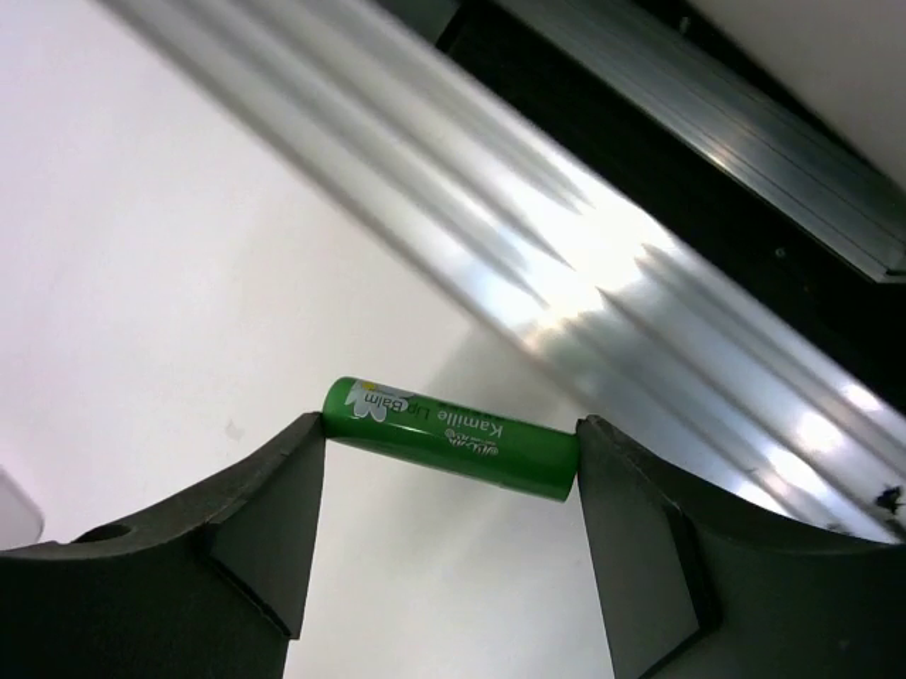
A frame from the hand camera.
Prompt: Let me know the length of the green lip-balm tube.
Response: About 6.6 centimetres

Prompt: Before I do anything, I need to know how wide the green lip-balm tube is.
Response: About 1.7 centimetres

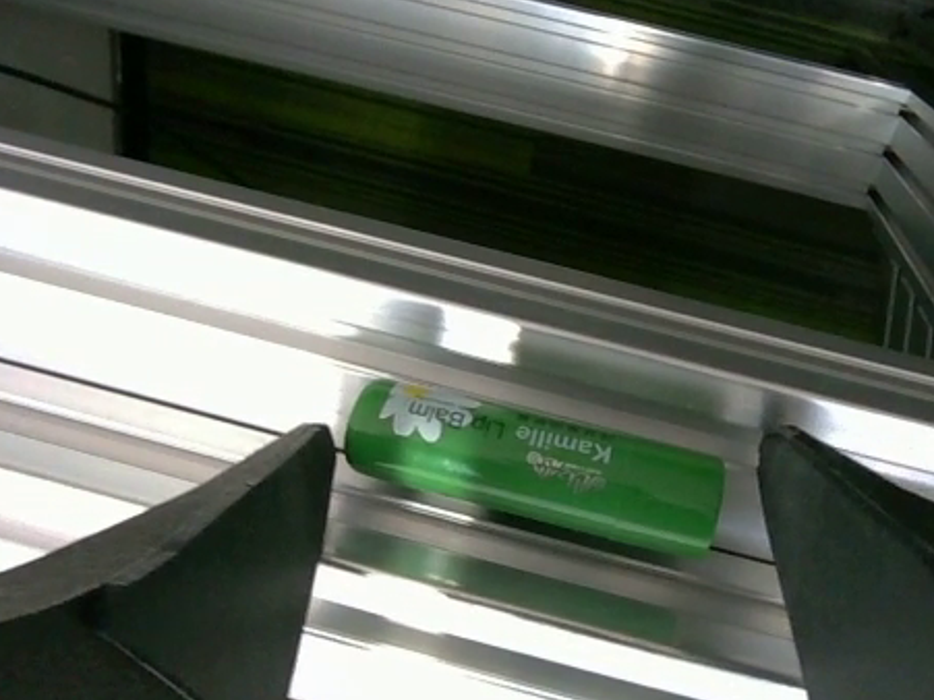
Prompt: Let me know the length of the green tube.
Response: About 6.7 centimetres

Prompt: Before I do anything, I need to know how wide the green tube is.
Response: About 1.8 centimetres

